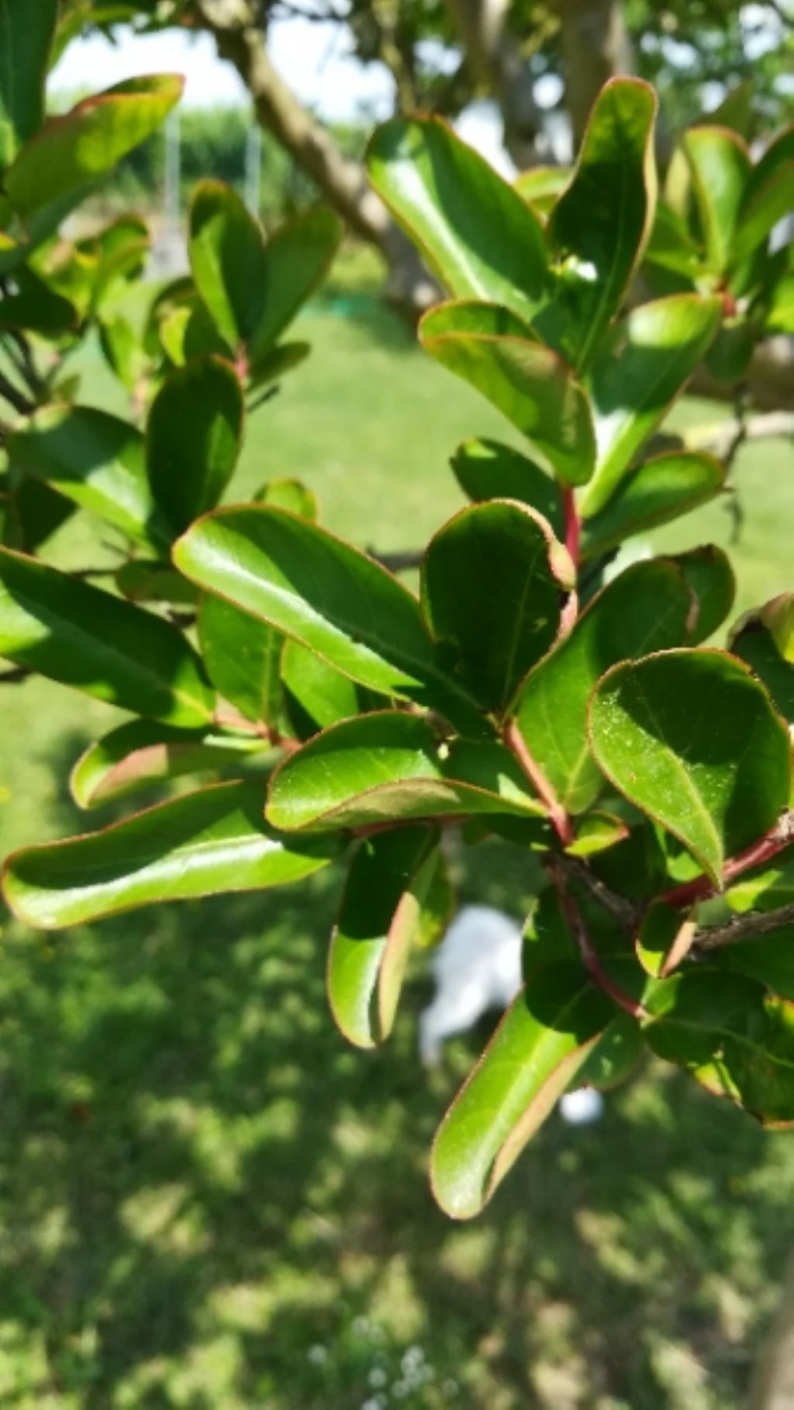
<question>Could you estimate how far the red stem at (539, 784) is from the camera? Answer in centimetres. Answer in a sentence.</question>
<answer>It's about 34.0 cm away.</answer>
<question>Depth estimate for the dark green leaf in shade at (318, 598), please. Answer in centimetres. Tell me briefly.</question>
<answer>About 33.2 cm from the camera.</answer>
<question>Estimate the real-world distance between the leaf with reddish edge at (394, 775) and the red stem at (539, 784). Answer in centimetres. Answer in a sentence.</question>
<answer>I get 2.9 cm.</answer>
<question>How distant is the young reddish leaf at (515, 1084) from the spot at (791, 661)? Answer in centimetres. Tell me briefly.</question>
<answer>Roughly 9.5 cm.</answer>
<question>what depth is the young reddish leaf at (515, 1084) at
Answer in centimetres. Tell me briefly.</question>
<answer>33.7 cm from the camera.</answer>
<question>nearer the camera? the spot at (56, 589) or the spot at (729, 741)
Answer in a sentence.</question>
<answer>The spot at (729, 741) is in front.</answer>
